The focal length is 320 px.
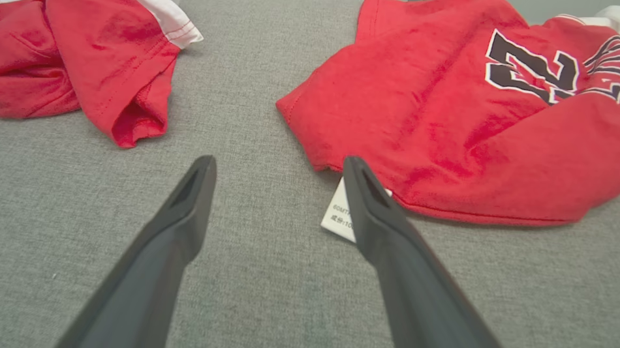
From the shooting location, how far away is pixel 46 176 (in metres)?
0.160

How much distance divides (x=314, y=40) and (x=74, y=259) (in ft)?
0.811

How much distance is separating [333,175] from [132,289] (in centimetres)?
13.7

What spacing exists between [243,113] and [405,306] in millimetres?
169

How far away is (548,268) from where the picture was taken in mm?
174

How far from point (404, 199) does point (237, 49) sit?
18.3 centimetres

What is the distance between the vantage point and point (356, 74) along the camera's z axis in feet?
0.703

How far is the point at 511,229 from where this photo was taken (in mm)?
184

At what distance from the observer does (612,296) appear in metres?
0.171

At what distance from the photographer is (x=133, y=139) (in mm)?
178

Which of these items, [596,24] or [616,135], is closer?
[616,135]

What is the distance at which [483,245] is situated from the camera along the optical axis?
176 millimetres

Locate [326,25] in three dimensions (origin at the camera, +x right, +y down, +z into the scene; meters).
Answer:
(0.017, -0.148, 0.310)

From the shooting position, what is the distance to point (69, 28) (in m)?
0.182

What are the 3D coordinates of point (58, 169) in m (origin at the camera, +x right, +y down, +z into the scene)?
(-0.144, -0.002, 0.164)

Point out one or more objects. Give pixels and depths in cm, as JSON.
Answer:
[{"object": "tag", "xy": [335, 214], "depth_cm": 16.5}]

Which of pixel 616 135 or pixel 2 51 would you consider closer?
pixel 2 51

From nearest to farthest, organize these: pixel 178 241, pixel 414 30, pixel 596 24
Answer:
1. pixel 178 241
2. pixel 414 30
3. pixel 596 24
